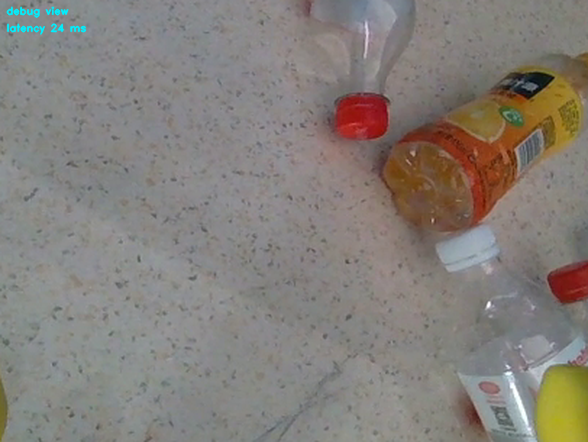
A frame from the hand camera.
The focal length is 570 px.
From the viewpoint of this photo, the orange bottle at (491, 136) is 32.0 centimeters away.
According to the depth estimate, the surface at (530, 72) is 36.5 centimeters from the camera.
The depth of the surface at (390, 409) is 31.7 centimeters.
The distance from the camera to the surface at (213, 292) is 28.4 centimeters.
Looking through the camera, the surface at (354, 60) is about 32.9 centimeters away.
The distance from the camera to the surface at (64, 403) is 24.1 centimeters.
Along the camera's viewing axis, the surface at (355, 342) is 31.7 centimeters out.
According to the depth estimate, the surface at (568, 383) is 8.8 centimeters from the camera.
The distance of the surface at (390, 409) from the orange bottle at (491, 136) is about 16.0 centimeters.
